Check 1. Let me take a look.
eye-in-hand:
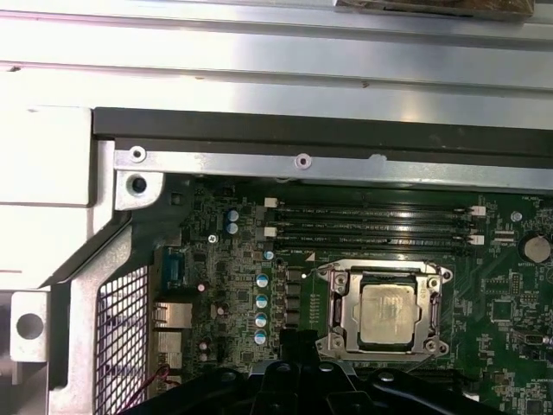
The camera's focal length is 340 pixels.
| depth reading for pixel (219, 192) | 25.2 cm |
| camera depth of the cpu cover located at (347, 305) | 24.8 cm |
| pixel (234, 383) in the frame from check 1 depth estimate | 10.6 cm |
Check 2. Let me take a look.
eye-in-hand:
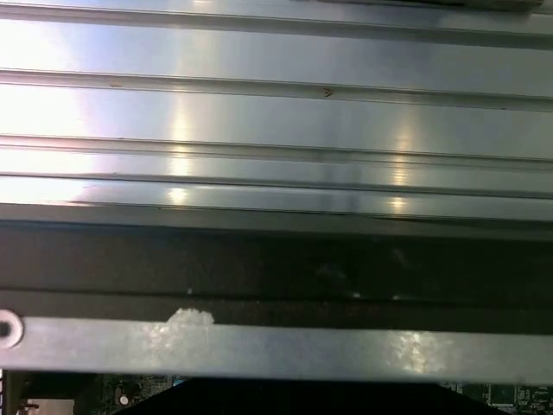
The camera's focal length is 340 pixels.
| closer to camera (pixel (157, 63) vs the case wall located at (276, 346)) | the case wall located at (276, 346) |
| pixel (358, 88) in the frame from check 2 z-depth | 21.9 cm |
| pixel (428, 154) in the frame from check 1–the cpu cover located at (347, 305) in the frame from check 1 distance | 16.7 cm |
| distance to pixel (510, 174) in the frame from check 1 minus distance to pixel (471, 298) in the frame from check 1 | -15.2 cm |
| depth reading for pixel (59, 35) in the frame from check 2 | 20.8 cm |
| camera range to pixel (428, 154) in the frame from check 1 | 10.5 cm |
